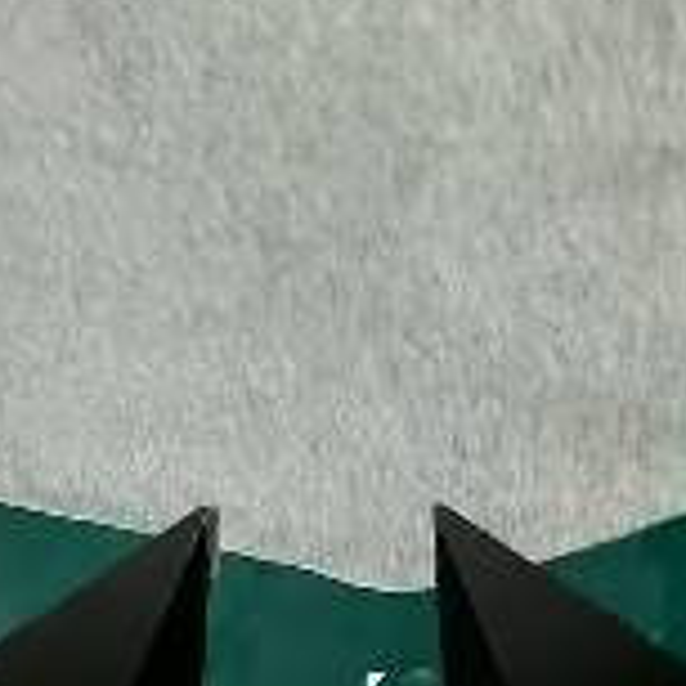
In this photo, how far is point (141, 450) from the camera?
13.10 inches

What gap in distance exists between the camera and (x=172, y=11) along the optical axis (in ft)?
0.895

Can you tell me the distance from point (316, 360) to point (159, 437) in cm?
6.5

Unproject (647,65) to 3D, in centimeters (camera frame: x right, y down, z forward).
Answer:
(6.8, -6.2, 23.8)

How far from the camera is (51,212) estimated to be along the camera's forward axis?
310 mm

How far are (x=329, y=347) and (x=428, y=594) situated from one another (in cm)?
8.4

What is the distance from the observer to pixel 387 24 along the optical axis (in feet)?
0.835

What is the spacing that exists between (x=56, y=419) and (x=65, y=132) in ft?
0.325

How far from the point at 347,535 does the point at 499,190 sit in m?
0.118

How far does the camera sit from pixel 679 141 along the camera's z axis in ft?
0.792

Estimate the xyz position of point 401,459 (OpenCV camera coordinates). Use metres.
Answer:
(0.017, 0.034, 0.298)

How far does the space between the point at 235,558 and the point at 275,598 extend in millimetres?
19

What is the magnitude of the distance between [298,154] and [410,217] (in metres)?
0.034

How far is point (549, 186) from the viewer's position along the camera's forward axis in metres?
0.255

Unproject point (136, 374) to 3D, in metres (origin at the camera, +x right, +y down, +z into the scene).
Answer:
(-0.065, 0.010, 0.322)

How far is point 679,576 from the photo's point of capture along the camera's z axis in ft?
0.926

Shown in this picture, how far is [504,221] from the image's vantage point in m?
0.262

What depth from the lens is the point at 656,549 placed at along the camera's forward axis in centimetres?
28.2
